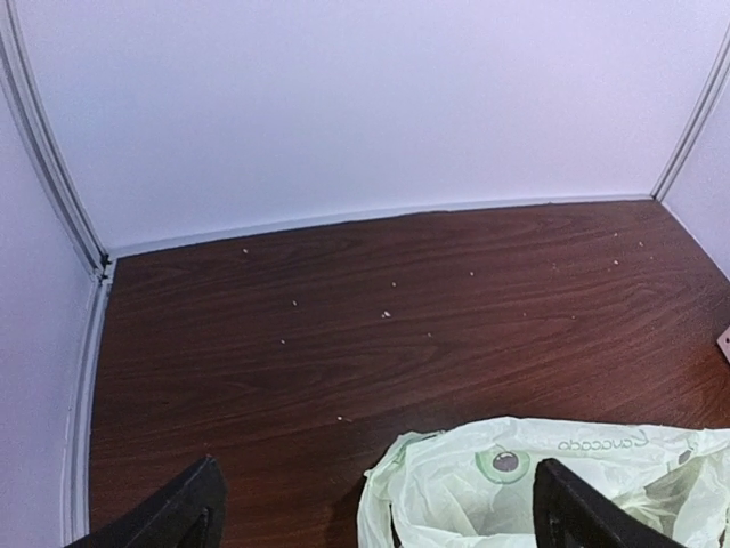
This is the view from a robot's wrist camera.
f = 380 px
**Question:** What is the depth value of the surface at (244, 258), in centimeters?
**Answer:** Approximately 49.6 cm.

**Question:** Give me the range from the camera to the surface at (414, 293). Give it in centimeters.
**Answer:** 47.8 cm or so.

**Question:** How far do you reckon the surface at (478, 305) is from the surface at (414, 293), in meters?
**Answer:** Estimated: 0.083 m.

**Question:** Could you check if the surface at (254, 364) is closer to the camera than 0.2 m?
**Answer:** no

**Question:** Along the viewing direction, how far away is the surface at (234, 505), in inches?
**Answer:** 11.6 in or so.

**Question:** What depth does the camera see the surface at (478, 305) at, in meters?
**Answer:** It's about 0.474 m away.

